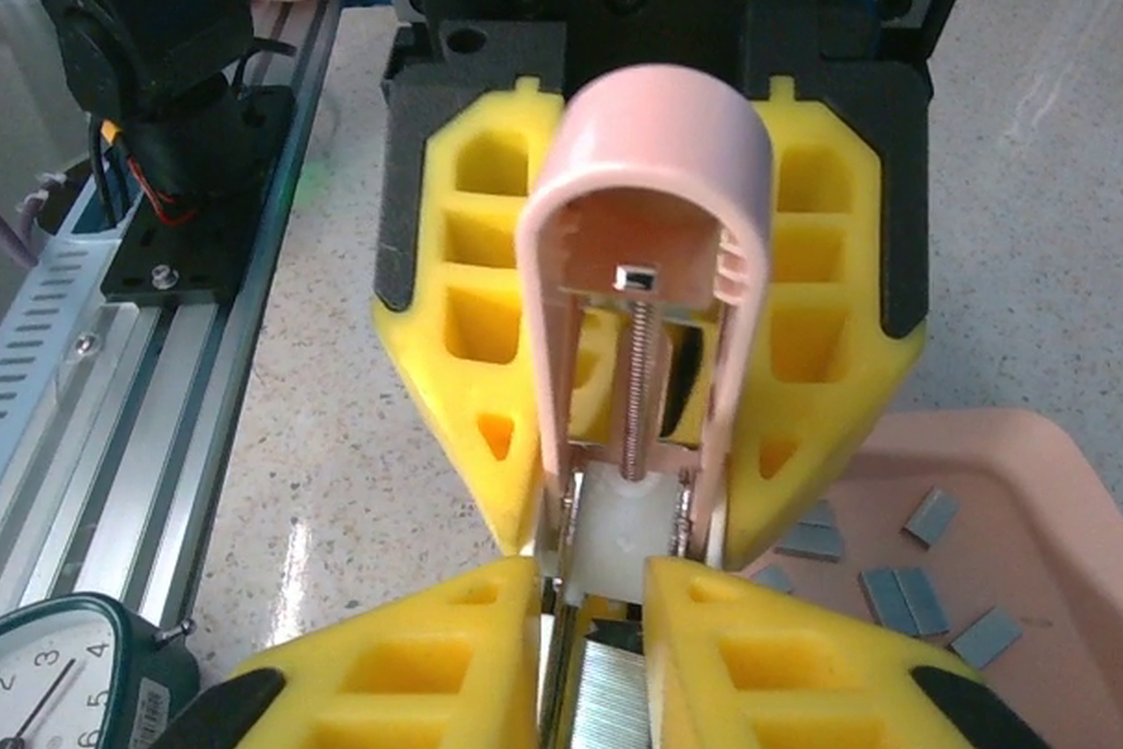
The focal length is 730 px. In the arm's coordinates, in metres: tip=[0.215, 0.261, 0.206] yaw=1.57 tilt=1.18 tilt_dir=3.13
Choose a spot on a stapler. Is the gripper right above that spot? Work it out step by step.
Stapler: pixel (643, 151)
Where the gripper would land: (589, 615)
Offset right in the picture ≈ 0.002 m
Offset up in the picture ≈ 0.013 m
Picture right, in the arm's axes = (cos(yaw), sin(yaw)) = (cos(1.57), sin(1.57)) = (0.001, 1.000)
Picture up, in the arm's axes = (-sin(yaw), cos(yaw)) = (-1.000, 0.001)
Move = offset right · picture right + offset up · picture up = 0.002 · (0.001, 1.000) + 0.013 · (-1.000, 0.001) = (-0.013, 0.002) m
Goal = tip + move = (0.215, 0.261) + (-0.013, 0.002) = (0.202, 0.263) m
Distance to move = √((-0.013)² + 0.002²) = 0.013 m
Lined up (within 0.02 m)? 0.013 < 0.02, so yes
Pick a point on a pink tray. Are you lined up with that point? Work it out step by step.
Pink tray: pixel (1042, 486)
Where the gripper would land: (589, 615)
Offset right in the picture ≈ 0.195 m
Offset up in the picture ≈ 0.113 m
Picture right, in the arm's axes = (cos(yaw), sin(yaw)) = (cos(1.57), sin(1.57)) = (0.001, 1.000)
Picture up, in the arm's axes = (-sin(yaw), cos(yaw)) = (-1.000, 0.001)
Move = offset right · picture right + offset up · picture up = 0.195 · (0.001, 1.000) + 0.113 · (-1.000, 0.001) = (-0.113, 0.195) m
Goal = tip + move = (0.215, 0.261) + (-0.113, 0.195) = (0.102, 0.456) m
Distance to move = √((-0.113)² + 0.195²) = 0.225 m
Lined up (within 0.02 m)? 0.225 ≥ 0.02, so no
